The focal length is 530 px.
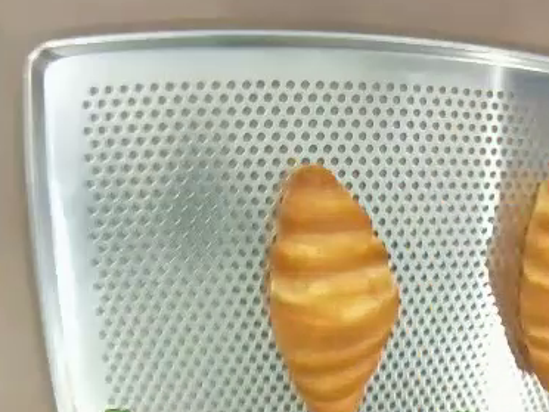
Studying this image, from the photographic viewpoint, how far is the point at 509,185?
0.314 meters

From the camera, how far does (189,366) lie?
29.7 centimetres

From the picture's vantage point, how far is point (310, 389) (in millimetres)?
277

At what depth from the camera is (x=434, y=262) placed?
0.312 metres

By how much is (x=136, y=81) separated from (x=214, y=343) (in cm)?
15.2

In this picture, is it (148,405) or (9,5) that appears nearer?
(9,5)

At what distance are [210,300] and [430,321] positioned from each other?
0.136 metres

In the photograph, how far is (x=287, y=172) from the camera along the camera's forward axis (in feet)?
0.956

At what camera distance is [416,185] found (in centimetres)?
30.6

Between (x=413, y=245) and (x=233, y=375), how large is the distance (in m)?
0.131

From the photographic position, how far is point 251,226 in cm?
29.3

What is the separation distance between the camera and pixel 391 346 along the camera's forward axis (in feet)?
1.034

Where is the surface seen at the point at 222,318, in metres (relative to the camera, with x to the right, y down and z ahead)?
(-0.030, 0.063, 0.298)

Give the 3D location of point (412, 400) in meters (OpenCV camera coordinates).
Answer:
(0.090, 0.125, 0.322)

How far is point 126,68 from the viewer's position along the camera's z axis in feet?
0.889

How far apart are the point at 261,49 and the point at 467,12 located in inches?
5.02

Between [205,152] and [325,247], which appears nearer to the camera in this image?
[325,247]

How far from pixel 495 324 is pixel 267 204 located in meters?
0.170

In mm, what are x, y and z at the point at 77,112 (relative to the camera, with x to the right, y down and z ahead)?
(-105, -51, 270)

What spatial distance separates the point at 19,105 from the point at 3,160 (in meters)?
0.031

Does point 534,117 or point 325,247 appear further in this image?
point 534,117
